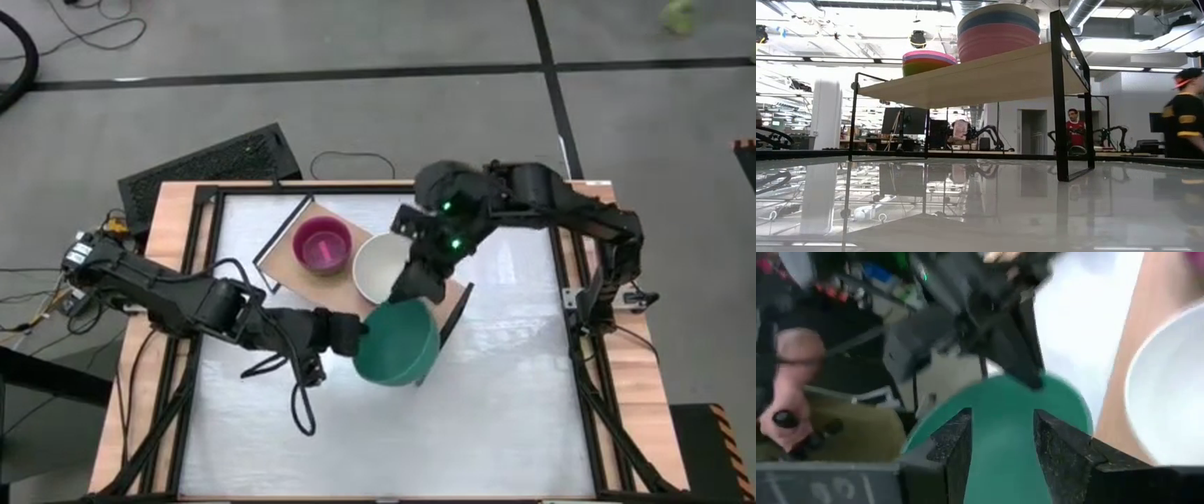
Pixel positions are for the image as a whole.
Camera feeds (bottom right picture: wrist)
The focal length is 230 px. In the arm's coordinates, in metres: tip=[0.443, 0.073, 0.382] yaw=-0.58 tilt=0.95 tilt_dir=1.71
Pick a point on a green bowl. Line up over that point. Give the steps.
Green bowl: pixel (1000, 434)
Where the gripper would land: (1119, 436)
Gap right in the picture ≈ -0.082 m
Gap up in the picture ≈ -0.001 m
Picture right, in the arm's axes = (cos(yaw), sin(yaw)) = (cos(-0.58), sin(-0.58)) = (0.836, -0.548)
Picture up, in the arm's axes = (-sin(yaw), cos(yaw)) = (0.548, 0.836)
Move = gap right * picture right + gap up * picture up = -0.082 * (0.836, -0.548) + (-0.001) * (0.548, 0.836) = (-0.069, 0.044) m
Target = tip + move = (0.443, 0.073) + (-0.069, 0.044) = (0.374, 0.117) m
Distance to move = sqrt((-0.069)^2 + 0.044^2) = 0.082 m
Lined up already (within 0.02 m)? 0.082 >= 0.02, so no
